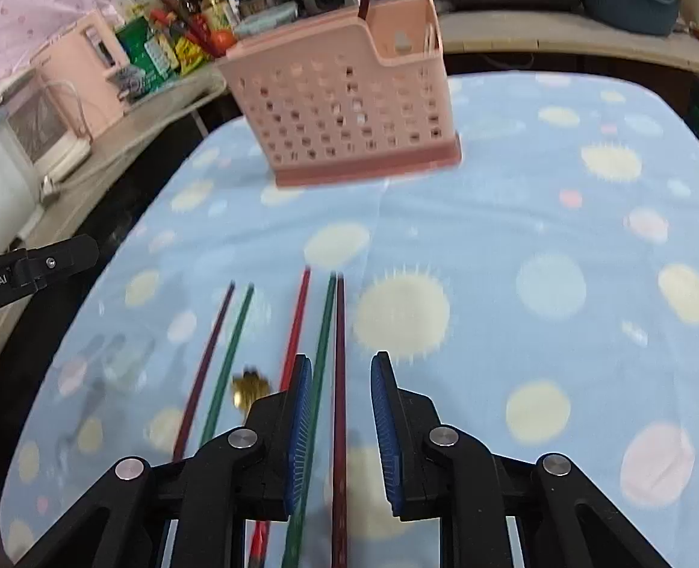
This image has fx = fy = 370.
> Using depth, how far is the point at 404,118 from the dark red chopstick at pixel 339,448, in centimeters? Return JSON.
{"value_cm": 24.8}
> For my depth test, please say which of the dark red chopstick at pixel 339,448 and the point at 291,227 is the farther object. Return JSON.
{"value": "point at 291,227"}
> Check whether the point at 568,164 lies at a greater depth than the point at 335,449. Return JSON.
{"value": true}
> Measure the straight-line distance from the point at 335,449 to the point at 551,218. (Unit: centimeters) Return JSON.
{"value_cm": 21.3}
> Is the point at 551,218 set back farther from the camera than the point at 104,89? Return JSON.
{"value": false}
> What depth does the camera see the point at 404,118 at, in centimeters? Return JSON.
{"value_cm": 28.3}
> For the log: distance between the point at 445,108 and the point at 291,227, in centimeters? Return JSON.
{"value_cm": 16.6}
